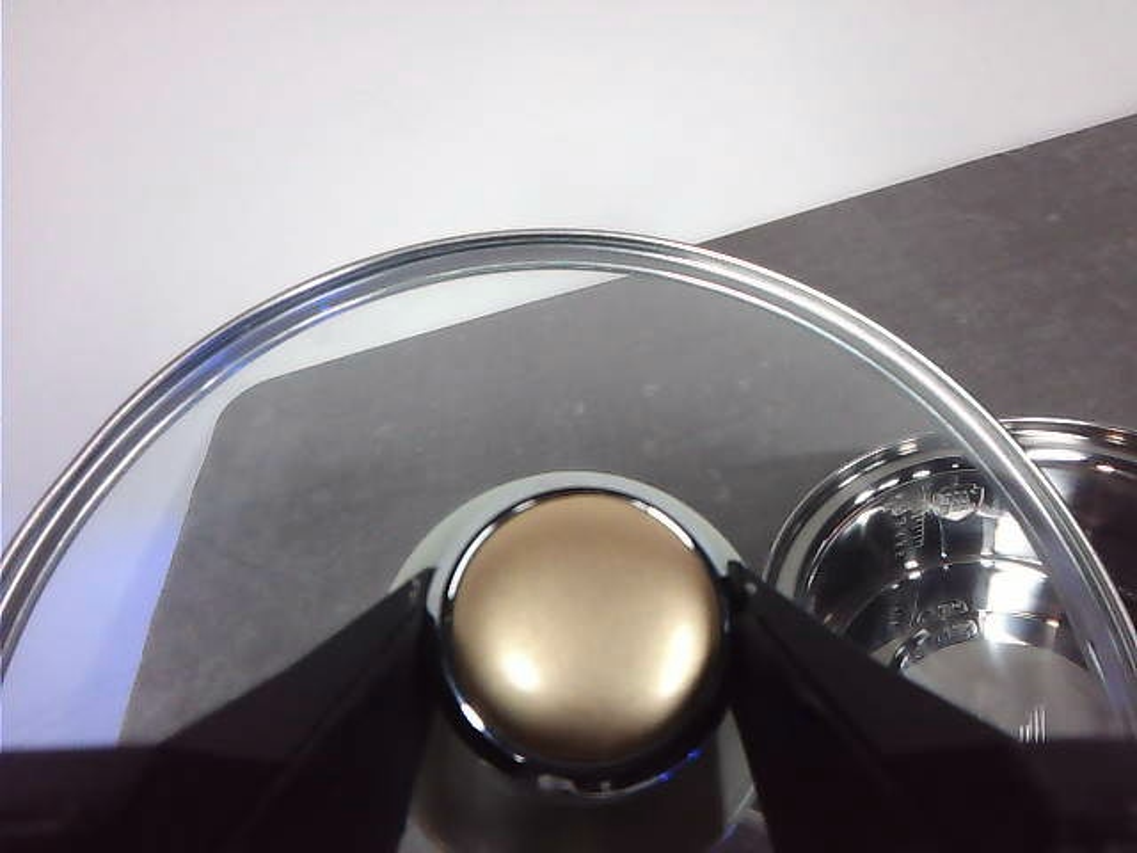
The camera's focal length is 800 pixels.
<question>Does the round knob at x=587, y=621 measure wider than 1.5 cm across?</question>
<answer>Yep.</answer>
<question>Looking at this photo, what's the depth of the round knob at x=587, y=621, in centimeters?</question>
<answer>I'd estimate 10.5 cm.</answer>
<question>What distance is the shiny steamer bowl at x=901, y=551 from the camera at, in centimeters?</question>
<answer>The shiny steamer bowl at x=901, y=551 sits about 40.3 cm away.</answer>
